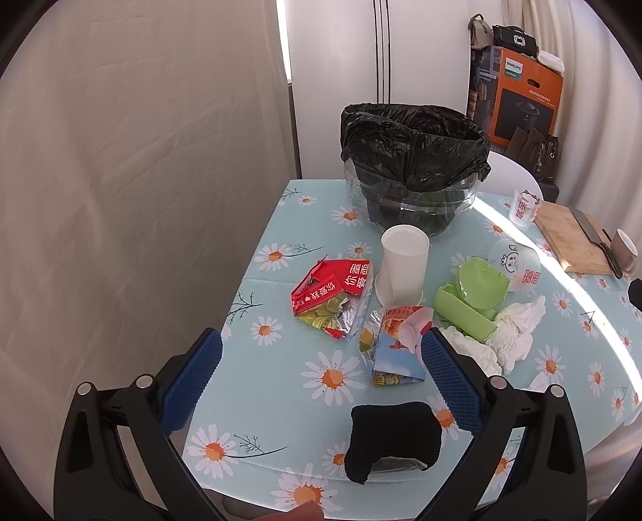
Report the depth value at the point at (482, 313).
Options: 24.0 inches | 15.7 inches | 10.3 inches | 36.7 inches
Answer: 10.3 inches
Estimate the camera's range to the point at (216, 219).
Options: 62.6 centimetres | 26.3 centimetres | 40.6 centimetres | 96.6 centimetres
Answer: 62.6 centimetres
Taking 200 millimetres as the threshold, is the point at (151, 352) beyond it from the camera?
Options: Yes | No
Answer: Yes
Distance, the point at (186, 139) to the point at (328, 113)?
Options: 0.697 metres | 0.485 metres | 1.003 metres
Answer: 1.003 metres
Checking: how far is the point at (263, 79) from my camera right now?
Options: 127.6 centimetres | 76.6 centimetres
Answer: 76.6 centimetres
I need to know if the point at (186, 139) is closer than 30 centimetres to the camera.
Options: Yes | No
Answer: No
